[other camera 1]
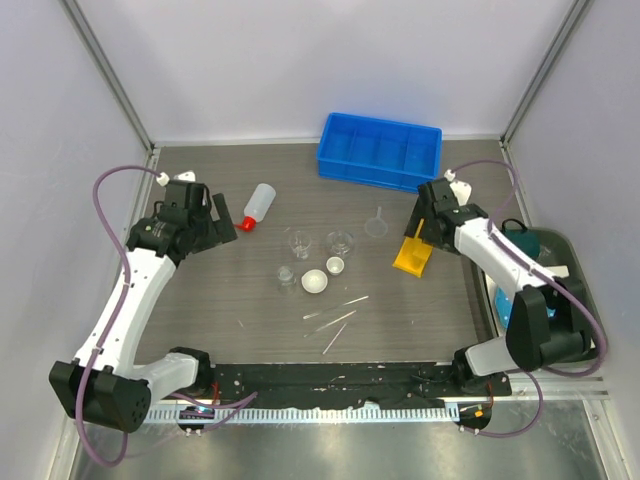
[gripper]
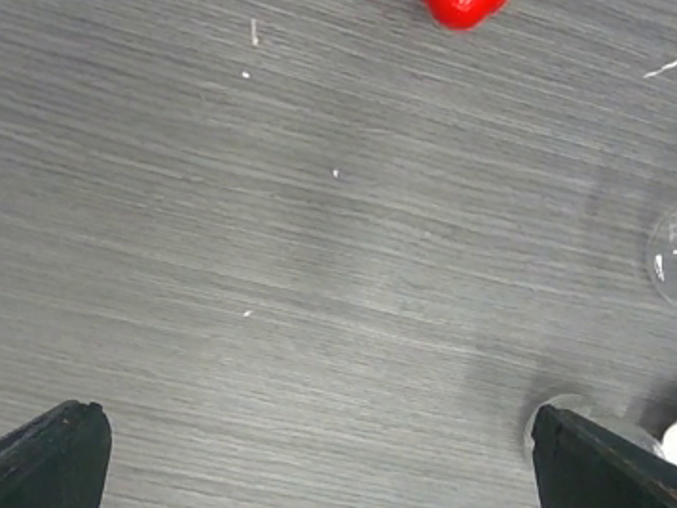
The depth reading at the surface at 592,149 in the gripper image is 14 inches.
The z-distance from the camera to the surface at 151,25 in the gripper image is 12 inches.
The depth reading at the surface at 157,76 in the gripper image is 12 inches.
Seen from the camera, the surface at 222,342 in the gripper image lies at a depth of 13 inches.
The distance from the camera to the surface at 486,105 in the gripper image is 13 inches.
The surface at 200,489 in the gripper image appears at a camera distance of 13 inches.
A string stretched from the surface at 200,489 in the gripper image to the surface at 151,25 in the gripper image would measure 8 inches.
